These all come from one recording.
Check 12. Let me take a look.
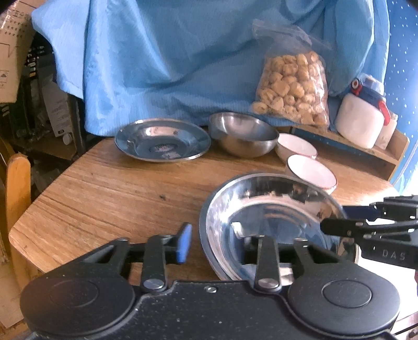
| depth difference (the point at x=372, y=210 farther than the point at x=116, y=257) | 3.4 inches |
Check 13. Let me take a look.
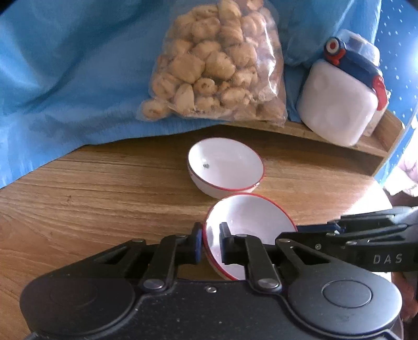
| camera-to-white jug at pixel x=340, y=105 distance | 7.6 inches |
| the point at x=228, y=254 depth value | 4.1 inches |
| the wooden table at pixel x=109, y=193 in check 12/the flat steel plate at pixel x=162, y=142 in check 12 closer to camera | The wooden table |
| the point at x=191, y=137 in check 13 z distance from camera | 11.9 inches |
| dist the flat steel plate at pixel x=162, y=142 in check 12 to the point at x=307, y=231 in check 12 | 10.6 inches |
